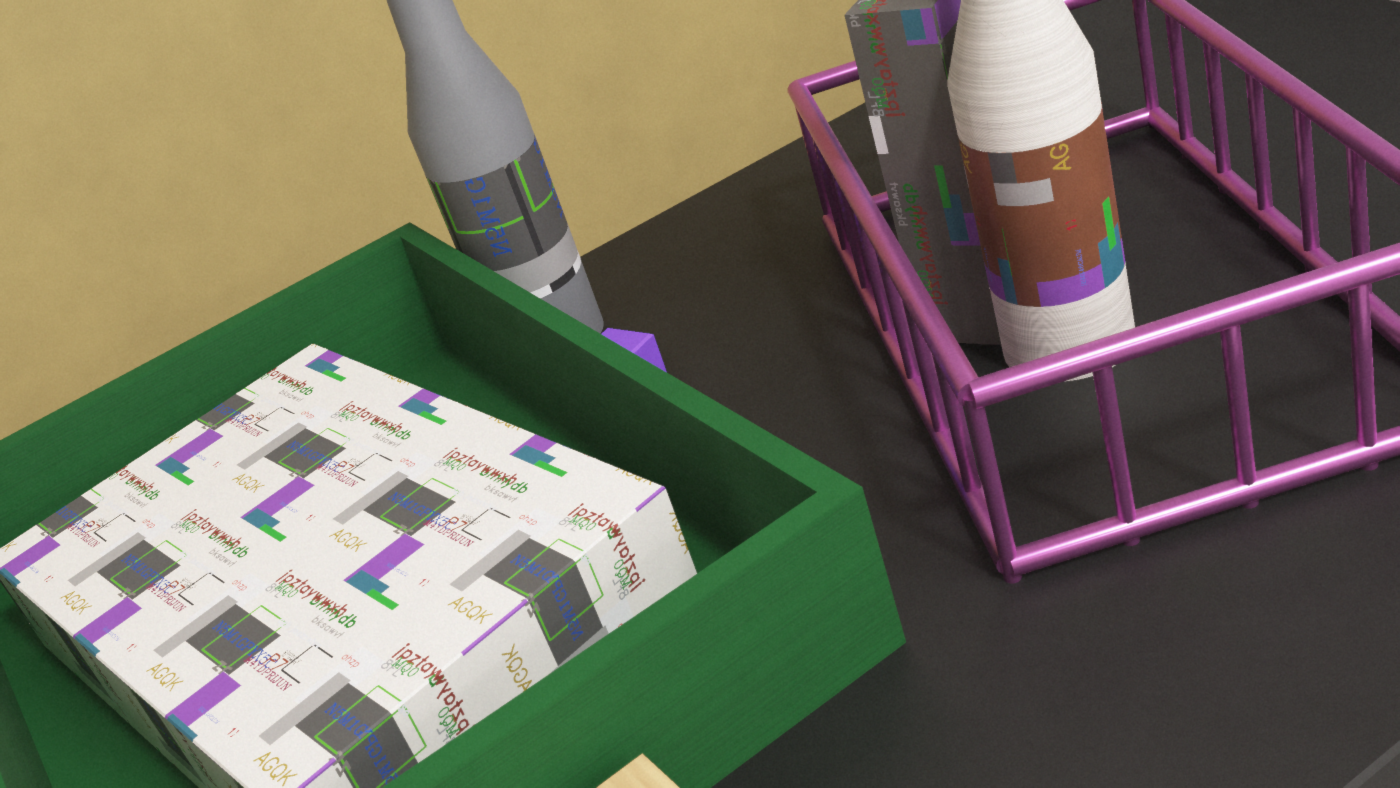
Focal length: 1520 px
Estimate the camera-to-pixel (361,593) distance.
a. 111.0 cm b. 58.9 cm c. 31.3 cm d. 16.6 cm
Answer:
b
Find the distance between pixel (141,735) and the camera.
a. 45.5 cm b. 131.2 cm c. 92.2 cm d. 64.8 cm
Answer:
d
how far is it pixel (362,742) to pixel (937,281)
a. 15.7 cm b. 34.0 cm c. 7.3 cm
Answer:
b
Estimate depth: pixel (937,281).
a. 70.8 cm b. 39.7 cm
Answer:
a
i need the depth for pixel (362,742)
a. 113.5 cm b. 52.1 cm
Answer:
b
